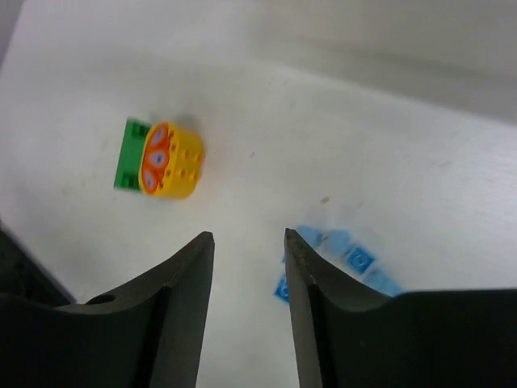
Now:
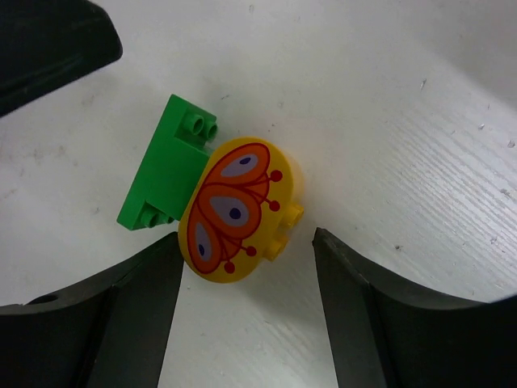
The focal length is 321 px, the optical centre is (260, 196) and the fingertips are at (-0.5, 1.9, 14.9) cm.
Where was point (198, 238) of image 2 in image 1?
[147, 177]
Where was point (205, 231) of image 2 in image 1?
[149, 172]
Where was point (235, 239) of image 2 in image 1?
[161, 170]
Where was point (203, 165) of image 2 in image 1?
[144, 143]
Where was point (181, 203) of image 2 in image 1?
[138, 165]
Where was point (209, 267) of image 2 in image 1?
[153, 188]
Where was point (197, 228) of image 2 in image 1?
[146, 173]
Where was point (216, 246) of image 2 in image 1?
[154, 177]
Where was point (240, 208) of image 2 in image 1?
[160, 155]
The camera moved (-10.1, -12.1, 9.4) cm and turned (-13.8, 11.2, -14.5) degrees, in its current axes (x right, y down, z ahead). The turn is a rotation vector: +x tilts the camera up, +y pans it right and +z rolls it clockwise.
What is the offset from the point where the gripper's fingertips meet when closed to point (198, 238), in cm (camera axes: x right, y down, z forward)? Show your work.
In image 1: (147, 177)
Lens distortion: small
Corrected for the turn = (147, 177) rotated by (13.8, -11.2, 14.5) degrees = (82, 50)
Disparity in y = 50 - 238 = -188 px
Pixels from centre = 50 - 196 = -146 px
Depth = (focal length * move down - pixels from centre * move ahead) / disparity = (321 * (-12.1) - (-146) * 9.4) / (-188) = (-3884.1 - (-1372.4)) / (-188) = -2511.7 / (-188) = 13.4 cm
Right of the camera = (x - centre x) * depth / focal length = (198 - 260) * 13.4 / 321 = -2.6 cm
Down from the camera = (y - centre y) * depth / focal length = (238 - 196) * 13.4 / 321 = 1.8 cm
From the fingertips = (right, down, depth) - fingertips = (-2.6, 1.8, 13.4) - (-0.5, 1.9, 14.9) = (-2.1, -0.1, -1.5) cm
Between the fingers? maybe
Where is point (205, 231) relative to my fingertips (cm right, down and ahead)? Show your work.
In image 1: (149, 172)
Lens distortion: small
Corrected for the turn = (149, 172) rotated by (13.8, -11.2, 14.5) degrees = (85, 44)
Disparity in y = 44 - 231 = -187 px
Pixels from centre = 44 - 196 = -152 px
Depth = (focal length * move down - pixels from centre * move ahead) / disparity = (321 * (-12.1) - (-152) * 9.4) / (-187) = (-3884.1 - (-1428.8)) / (-187) = -2455.3 / (-187) = 13.1 cm
Right of the camera = (x - centre x) * depth / focal length = (205 - 260) * 13.1 / 321 = -2.2 cm
Down from the camera = (y - centre y) * depth / focal length = (231 - 196) * 13.1 / 321 = 1.4 cm
From the fingertips = (right, down, depth) - fingertips = (-2.2, 1.4, 13.1) - (-0.5, 1.9, 14.9) = (-1.7, -0.5, -1.8) cm
Between the fingers? maybe
